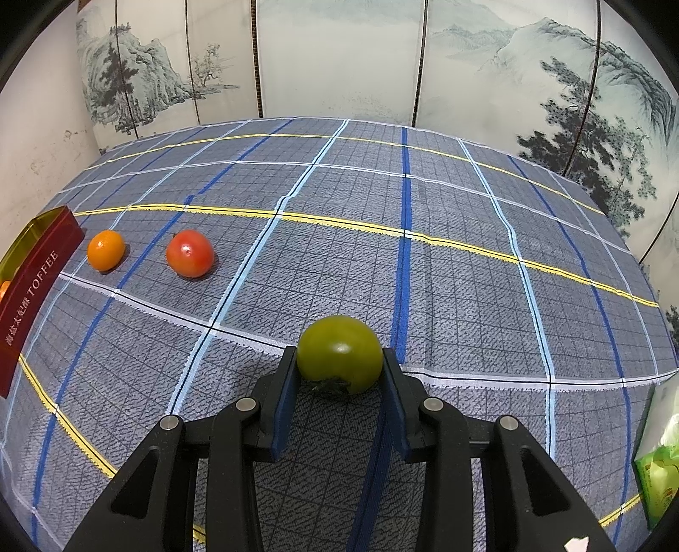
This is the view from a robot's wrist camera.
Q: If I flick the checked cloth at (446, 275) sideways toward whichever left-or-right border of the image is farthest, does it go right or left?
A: left
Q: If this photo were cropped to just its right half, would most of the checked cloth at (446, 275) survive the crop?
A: yes
